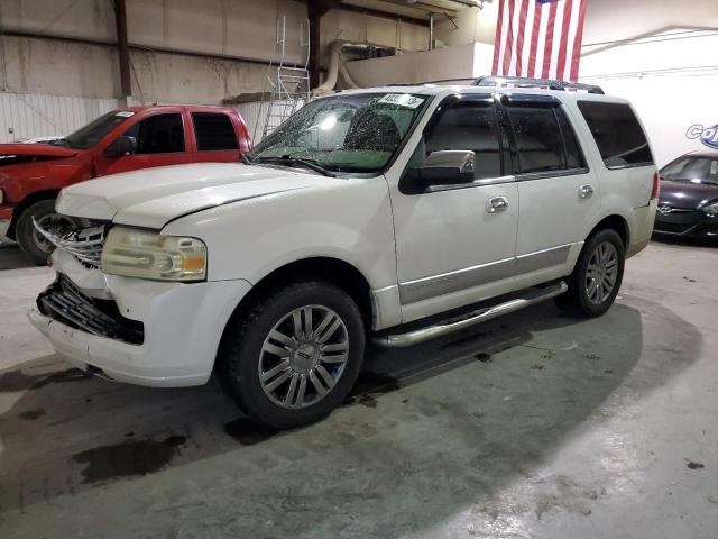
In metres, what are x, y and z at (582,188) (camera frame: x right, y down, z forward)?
(1.66, -0.60, 4.13)

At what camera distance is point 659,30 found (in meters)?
11.6

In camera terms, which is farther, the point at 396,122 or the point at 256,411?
the point at 396,122

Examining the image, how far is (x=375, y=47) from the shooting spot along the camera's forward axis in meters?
16.3

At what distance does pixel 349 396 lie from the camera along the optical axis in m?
3.29

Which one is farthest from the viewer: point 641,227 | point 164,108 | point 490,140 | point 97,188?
point 164,108

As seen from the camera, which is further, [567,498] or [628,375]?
[628,375]

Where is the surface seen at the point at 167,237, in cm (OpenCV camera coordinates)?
(-83, -14, 242)

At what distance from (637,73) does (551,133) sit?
9.57 metres

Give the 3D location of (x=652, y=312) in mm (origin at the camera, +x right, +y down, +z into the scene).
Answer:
(2638, 388, 5008)

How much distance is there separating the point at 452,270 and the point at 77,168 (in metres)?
4.99

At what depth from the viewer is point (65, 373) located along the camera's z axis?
358 centimetres

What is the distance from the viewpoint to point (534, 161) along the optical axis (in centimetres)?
384

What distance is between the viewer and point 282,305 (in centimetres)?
270

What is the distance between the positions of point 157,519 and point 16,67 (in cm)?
1197

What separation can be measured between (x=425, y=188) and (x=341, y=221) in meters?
0.61

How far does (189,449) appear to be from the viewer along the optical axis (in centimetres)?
273

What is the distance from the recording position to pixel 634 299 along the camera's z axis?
5438mm

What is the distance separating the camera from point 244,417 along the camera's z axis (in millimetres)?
3061

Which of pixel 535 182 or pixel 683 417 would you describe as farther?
pixel 535 182

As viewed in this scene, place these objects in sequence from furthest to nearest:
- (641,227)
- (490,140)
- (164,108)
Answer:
(164,108) > (641,227) > (490,140)

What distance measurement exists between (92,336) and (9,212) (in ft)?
15.0

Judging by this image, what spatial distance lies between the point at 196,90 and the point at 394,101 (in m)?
11.7
